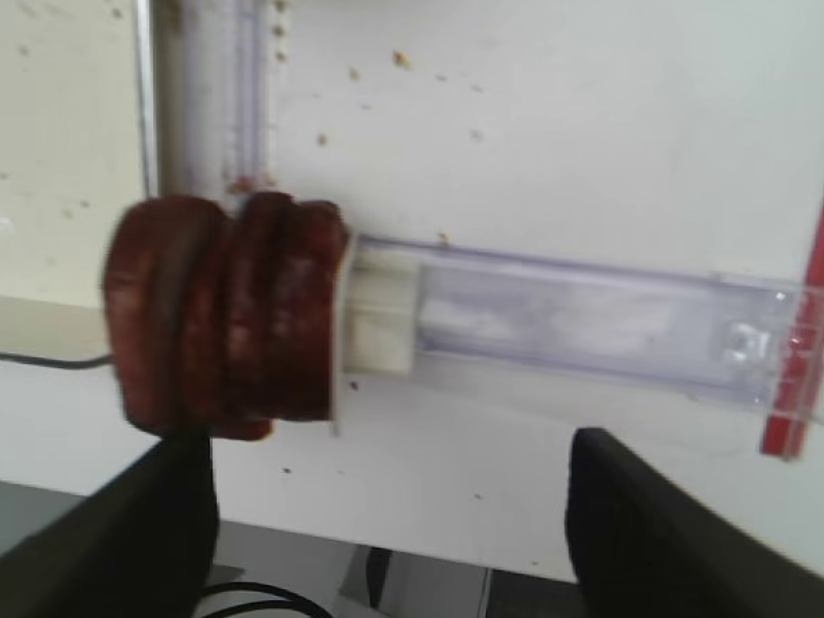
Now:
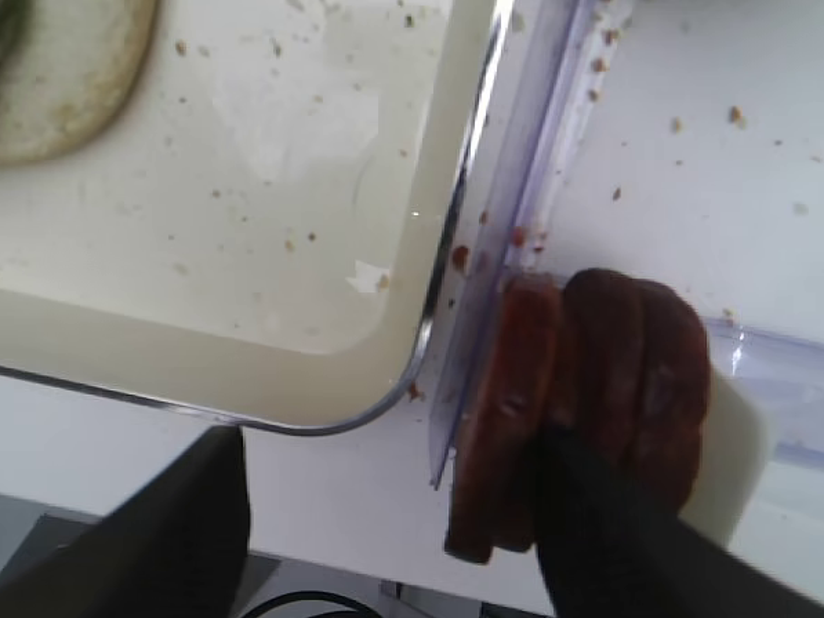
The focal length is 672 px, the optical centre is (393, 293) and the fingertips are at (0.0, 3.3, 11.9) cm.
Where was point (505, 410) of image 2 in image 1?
[119, 286]
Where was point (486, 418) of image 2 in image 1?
[107, 295]
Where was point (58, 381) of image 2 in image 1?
out of view
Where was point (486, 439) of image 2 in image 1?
[110, 312]
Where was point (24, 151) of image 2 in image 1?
out of view
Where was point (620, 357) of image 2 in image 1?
[242, 246]
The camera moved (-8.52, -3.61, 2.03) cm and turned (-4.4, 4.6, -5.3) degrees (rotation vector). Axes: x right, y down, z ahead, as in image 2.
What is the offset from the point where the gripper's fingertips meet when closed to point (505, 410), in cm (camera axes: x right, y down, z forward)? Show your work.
Match in image 1: (119, 286)
Lens distortion: small
Without the rotation = (119, 286) rotated by (4.4, -4.6, 5.3) degrees = (57, 204)
Disparity in x = 57 - 505 = -448 px
Pixels from centre = 57 - 393 = -336 px
Depth = (focal length * move right - pixels from centre * move ahead) / disparity = (672 * (-8.52) - (-336) * 2.03) / (-448) = (-5725.44 - (-682.08)) / (-448) = -5043.36 / (-448) = 11.3 cm
Right of the camera = (x - centre x) * depth / focal length = (505 - 393) * 11.3 / 672 = 1.9 cm
Down from the camera = (y - centre y) * depth / focal length = (410 - 293) * 11.3 / 672 = 2.0 cm
Offset = (right, down, depth) - fingertips = (1.9, 2.0, 11.3) - (0.0, 3.3, 11.9) = (1.9, -1.3, -0.6) cm
Between the fingers? maybe
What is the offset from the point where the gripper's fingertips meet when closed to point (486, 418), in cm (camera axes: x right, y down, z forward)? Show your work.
Match in image 1: (107, 295)
Lens distortion: small
Without the rotation = (107, 295) rotated by (4.4, -4.6, 5.3) degrees = (43, 212)
Disparity in x = 43 - 486 = -443 px
Pixels from centre = 43 - 393 = -350 px
Depth = (focal length * move right - pixels from centre * move ahead) / disparity = (672 * (-8.52) - (-350) * 2.03) / (-443) = (-5725.44 - (-710.5)) / (-443) = -5014.94 / (-443) = 11.3 cm
Right of the camera = (x - centre x) * depth / focal length = (486 - 393) * 11.3 / 672 = 1.6 cm
Down from the camera = (y - centre y) * depth / focal length = (418 - 293) * 11.3 / 672 = 2.1 cm
Offset = (right, down, depth) - fingertips = (1.6, 2.1, 11.3) - (0.0, 3.3, 11.9) = (1.6, -1.2, -0.6) cm
Between the fingers? maybe
